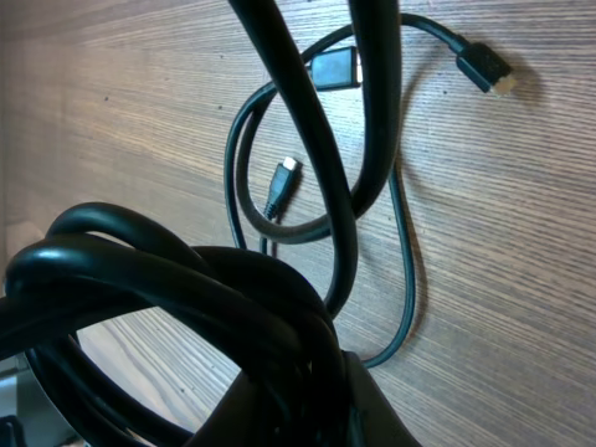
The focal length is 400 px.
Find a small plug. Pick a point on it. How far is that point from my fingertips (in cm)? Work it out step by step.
Where the fingertips would meet: at (306, 370), depth ≈ 9.5 cm
Small plug: at (481, 63), depth ≈ 19.1 cm
Forward = object depth - fingertip depth = 19.1 - 9.5 = 9.6 cm
Right of the fingertips ≈ 8.3 cm
Down from the fingertips ≈ -11.1 cm
Distance = sqrt(forward^2 + right^2 + down^2) = sqrt(9.6^2 + 8.3^2 + (-11.1)^2) = 16.9 cm
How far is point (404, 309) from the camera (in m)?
0.233
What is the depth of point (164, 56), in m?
0.369
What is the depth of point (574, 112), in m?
0.177
